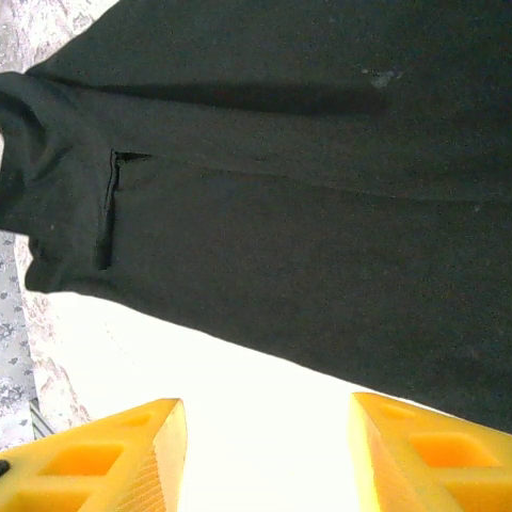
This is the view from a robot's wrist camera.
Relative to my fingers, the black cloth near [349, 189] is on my right.
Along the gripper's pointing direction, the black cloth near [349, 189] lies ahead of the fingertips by 11.7cm.
